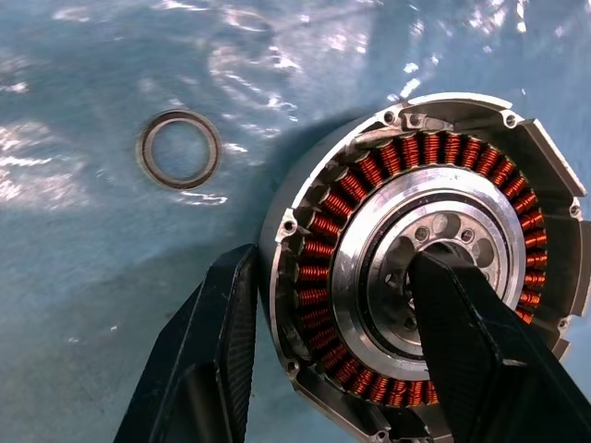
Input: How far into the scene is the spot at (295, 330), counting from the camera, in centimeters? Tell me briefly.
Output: The spot at (295, 330) has a depth from the camera of 9.9 centimeters.
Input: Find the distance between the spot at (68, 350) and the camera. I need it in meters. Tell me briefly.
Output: From where the picture was taken, the spot at (68, 350) is about 0.102 meters away.
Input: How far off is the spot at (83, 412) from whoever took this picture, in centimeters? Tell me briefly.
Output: The spot at (83, 412) appears at a camera distance of 10.7 centimeters.
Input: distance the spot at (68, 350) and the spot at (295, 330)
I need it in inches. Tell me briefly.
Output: The estimated distance from the spot at (295, 330) to the spot at (68, 350) is 2.5 inches.
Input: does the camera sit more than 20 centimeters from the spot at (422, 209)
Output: no
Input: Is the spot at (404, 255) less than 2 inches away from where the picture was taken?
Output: no
